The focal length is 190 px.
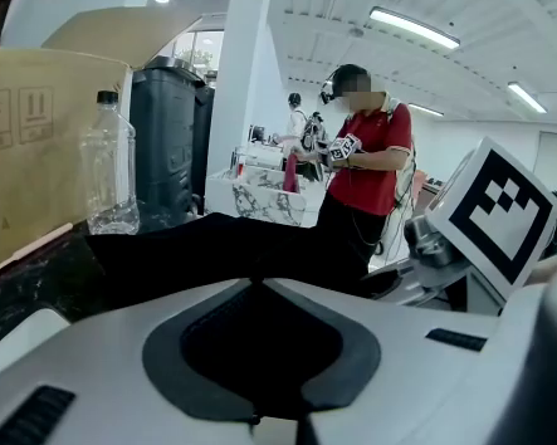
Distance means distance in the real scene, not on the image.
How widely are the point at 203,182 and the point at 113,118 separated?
4.313 feet

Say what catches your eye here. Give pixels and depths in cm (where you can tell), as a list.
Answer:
- dark bin (167, 141): 77.0 cm
- clear plastic bottle (111, 165)
- red shirt (366, 191): 89.5 cm

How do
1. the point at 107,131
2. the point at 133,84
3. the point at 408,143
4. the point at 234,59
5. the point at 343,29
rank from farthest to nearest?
the point at 343,29, the point at 234,59, the point at 408,143, the point at 133,84, the point at 107,131

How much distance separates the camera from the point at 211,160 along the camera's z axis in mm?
1247

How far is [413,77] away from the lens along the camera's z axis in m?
3.005

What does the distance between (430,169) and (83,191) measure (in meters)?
6.696

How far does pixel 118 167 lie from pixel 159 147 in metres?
0.673

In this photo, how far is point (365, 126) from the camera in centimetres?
83.2

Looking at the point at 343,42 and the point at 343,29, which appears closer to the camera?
the point at 343,29

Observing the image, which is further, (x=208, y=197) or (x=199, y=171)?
(x=199, y=171)

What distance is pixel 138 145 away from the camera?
66.4 cm

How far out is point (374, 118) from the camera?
80.1 centimetres

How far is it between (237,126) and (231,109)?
117mm

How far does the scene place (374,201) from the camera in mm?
892

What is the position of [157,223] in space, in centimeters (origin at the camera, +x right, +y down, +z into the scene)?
(-22.1, 0.8, 31.4)

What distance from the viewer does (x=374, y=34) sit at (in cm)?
186.6

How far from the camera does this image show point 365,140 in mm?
833

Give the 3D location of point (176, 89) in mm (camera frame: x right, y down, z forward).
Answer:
(-494, -632, 699)
